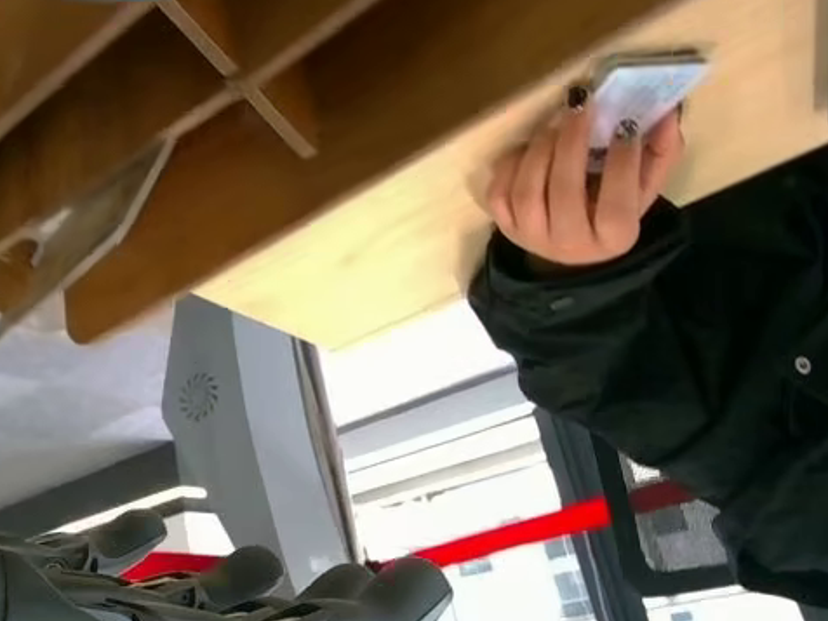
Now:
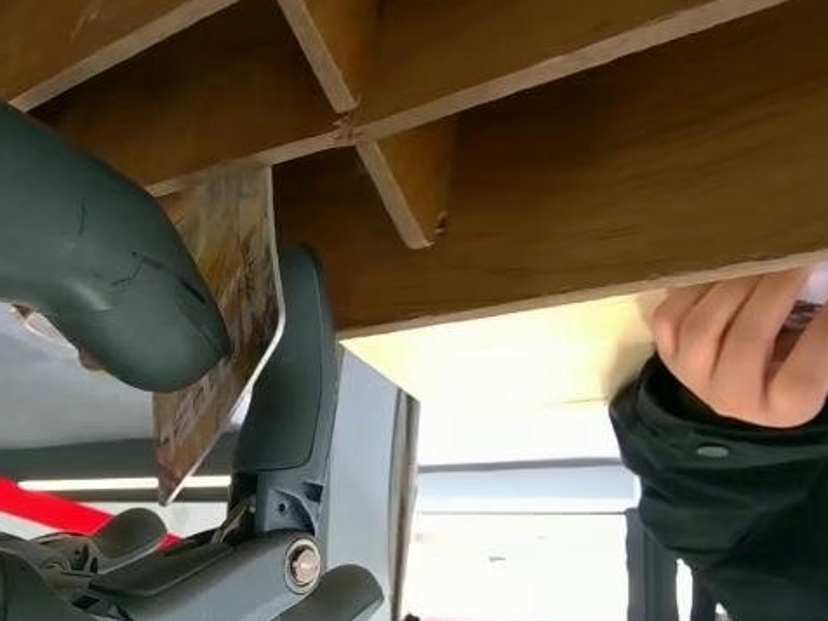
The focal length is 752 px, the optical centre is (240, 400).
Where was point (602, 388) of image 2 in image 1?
[458, 281]
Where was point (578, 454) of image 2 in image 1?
[473, 373]
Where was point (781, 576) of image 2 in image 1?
[654, 401]
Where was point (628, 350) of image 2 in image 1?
[471, 237]
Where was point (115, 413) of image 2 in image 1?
[34, 465]
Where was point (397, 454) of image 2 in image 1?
[312, 416]
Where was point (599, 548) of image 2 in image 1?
[521, 455]
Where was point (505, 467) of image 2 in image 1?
[416, 405]
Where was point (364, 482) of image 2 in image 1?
[289, 450]
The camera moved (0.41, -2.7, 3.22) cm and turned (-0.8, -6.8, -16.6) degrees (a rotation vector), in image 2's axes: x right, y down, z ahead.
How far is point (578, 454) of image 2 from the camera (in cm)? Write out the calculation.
In image 1: (473, 373)
Lens distortion: small
Corrected for the turn = (473, 373) rotated by (0.8, 6.8, 16.6) degrees = (573, 445)
Parallax in y = 445 - 454 = -9 px, too small to triangulate
Depth by eye: about 306.2 cm
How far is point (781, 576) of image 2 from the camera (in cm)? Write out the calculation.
In image 1: (654, 401)
Lens distortion: too large to triangulate
Depth by eye: about 53.9 cm
